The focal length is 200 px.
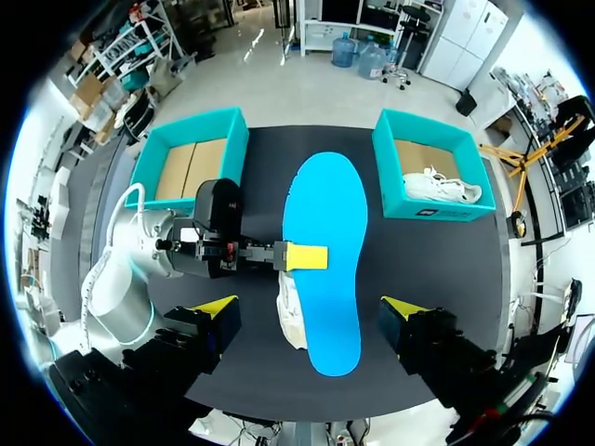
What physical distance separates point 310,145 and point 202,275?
0.528 metres

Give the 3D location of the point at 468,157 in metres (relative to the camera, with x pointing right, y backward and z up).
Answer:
(0.573, -0.504, 0.260)

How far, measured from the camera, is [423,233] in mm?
523

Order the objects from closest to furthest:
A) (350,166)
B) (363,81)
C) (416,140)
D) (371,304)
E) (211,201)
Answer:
1. (211,201)
2. (350,166)
3. (371,304)
4. (416,140)
5. (363,81)

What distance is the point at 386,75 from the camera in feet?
5.532

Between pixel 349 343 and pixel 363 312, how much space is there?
0.327 meters

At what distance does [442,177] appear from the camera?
466 millimetres

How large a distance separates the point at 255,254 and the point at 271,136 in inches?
21.12

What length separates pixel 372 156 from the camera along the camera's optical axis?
577 millimetres

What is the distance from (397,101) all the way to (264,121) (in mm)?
1428

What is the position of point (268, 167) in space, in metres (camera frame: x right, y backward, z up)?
(-0.129, -0.565, 0.186)

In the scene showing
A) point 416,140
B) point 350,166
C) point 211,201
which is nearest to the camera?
point 211,201

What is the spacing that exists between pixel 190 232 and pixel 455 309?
71.2 centimetres

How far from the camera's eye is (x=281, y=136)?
59.2 centimetres

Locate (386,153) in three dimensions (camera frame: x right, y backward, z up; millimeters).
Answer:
(209, -483, 207)

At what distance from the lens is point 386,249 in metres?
0.513

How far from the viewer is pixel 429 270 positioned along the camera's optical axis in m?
0.498

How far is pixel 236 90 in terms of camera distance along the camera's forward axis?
166.4 centimetres

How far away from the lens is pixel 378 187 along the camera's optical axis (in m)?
0.554

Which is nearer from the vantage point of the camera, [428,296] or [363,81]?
[428,296]

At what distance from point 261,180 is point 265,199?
2.45 inches

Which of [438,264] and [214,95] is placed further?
[214,95]

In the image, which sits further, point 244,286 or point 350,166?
point 244,286
